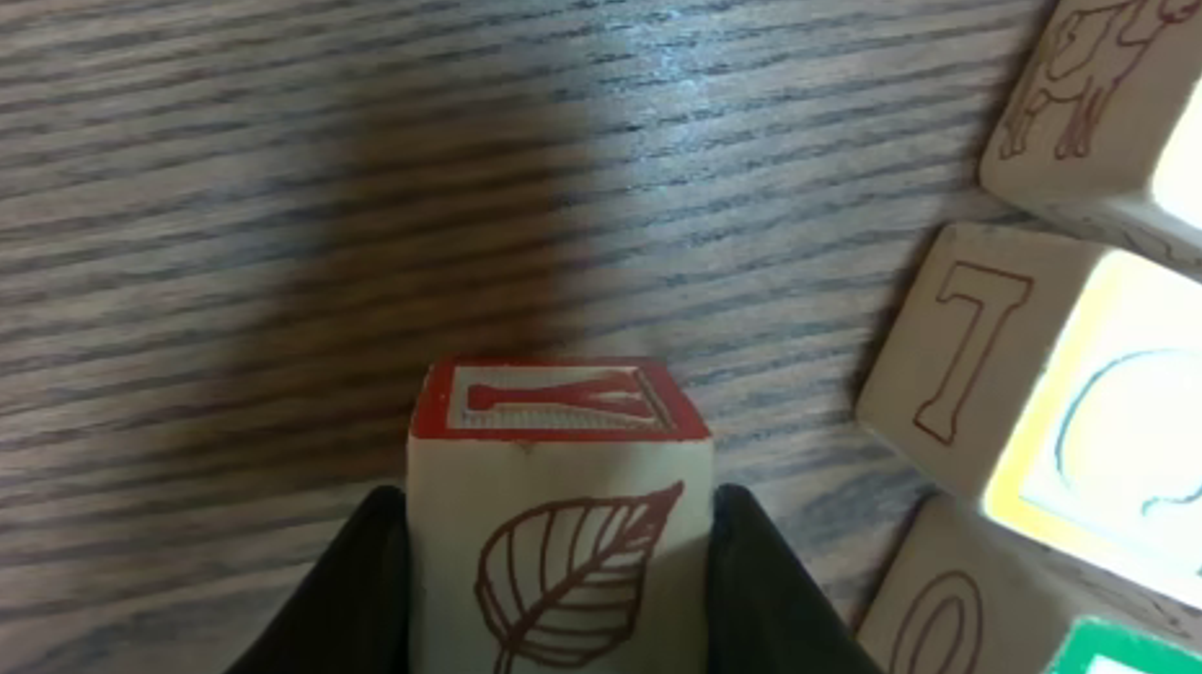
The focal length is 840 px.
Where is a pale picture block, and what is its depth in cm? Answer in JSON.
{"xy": [1092, 393], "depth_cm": 8.2}
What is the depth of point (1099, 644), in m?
0.084
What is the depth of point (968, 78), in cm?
10.8
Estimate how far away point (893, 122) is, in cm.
10.8
